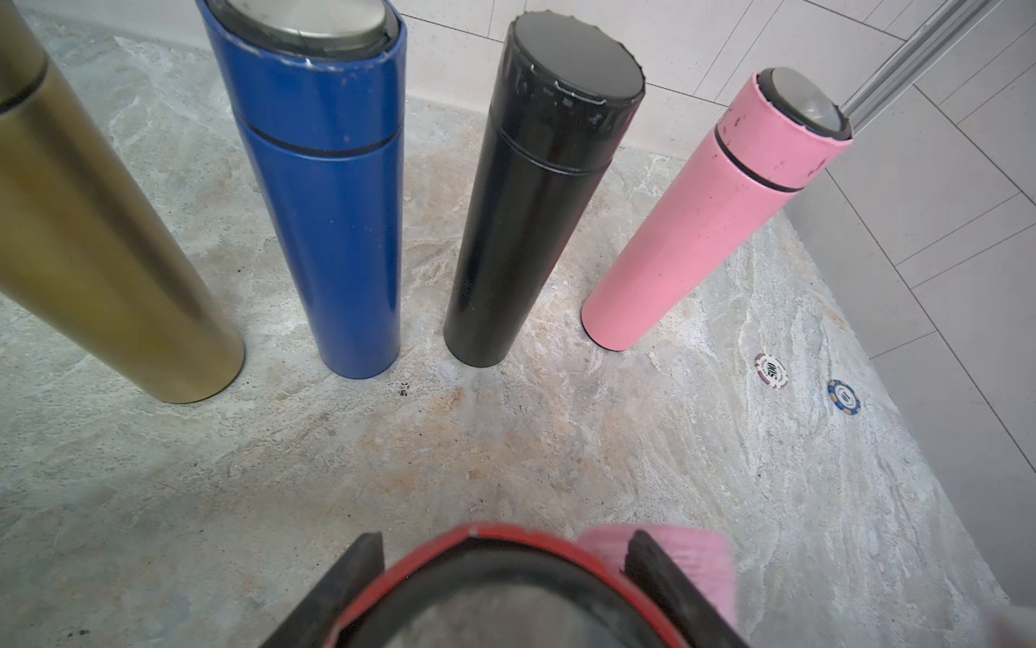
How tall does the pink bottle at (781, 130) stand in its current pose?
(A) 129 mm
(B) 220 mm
(B)
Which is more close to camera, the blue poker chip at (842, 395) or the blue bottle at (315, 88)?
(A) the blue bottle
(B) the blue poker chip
(A)
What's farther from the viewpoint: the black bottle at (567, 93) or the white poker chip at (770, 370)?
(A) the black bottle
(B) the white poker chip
(B)
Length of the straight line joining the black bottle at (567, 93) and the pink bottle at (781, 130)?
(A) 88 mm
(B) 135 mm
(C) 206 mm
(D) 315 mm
(B)
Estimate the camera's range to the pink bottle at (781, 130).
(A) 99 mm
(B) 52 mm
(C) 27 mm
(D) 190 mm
(D)
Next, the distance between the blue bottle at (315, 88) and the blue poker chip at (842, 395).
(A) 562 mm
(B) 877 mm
(A)
